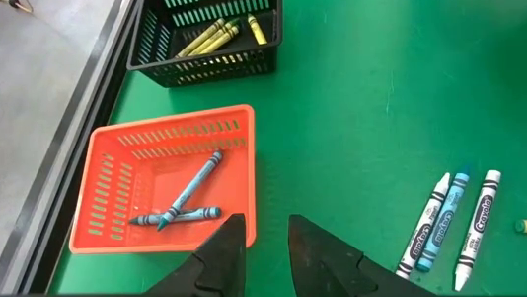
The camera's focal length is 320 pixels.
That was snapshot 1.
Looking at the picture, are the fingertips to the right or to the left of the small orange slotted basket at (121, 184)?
Right.
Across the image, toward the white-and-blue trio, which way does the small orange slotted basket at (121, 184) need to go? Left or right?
Right.
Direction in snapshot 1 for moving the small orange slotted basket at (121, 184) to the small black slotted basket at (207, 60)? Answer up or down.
Up.
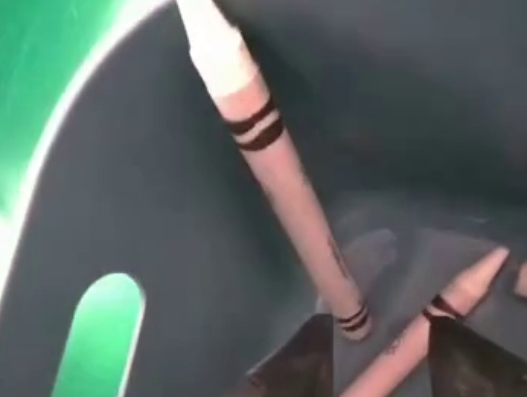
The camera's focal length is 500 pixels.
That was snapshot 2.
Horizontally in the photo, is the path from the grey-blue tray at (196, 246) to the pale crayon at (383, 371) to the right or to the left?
Right.
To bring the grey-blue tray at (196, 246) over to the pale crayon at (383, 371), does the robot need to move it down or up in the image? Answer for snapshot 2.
Down.
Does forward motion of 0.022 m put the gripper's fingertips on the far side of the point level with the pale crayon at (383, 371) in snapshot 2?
Yes.
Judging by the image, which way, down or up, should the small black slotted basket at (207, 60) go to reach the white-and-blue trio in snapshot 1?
Down.
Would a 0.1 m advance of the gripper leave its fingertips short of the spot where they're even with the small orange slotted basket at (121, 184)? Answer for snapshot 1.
Yes.
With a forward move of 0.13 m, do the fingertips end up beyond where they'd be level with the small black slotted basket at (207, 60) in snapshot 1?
No.
